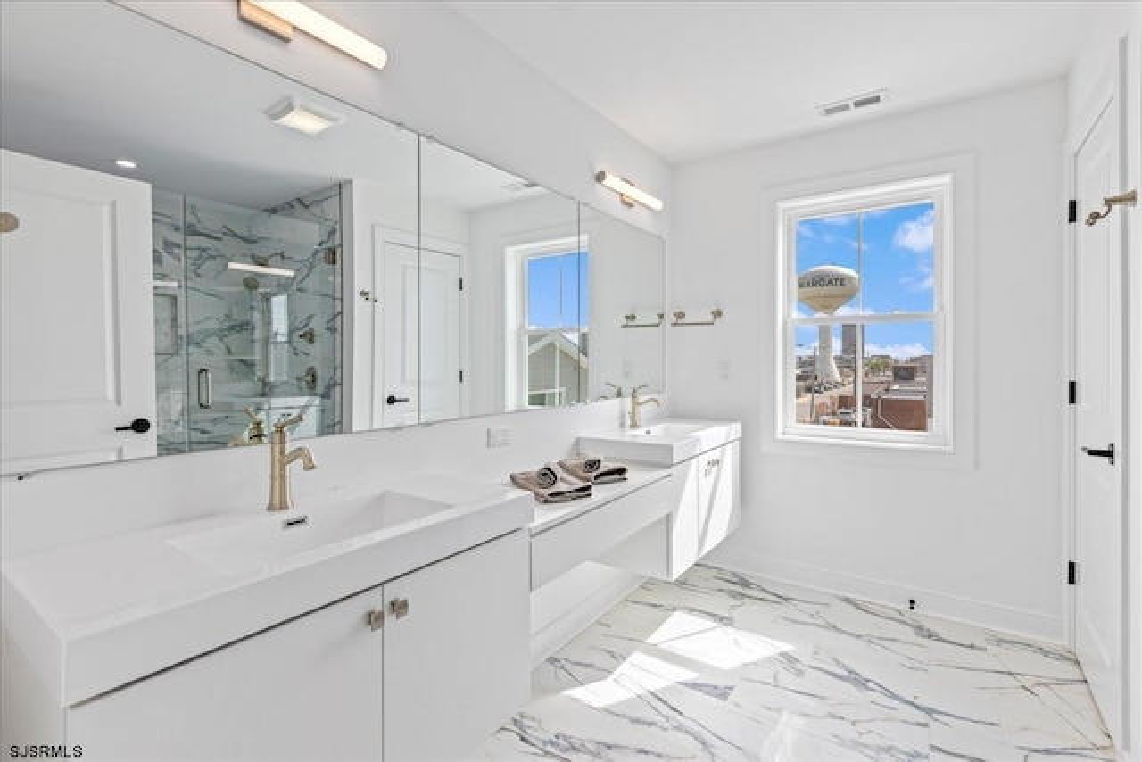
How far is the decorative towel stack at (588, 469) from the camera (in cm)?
228.0
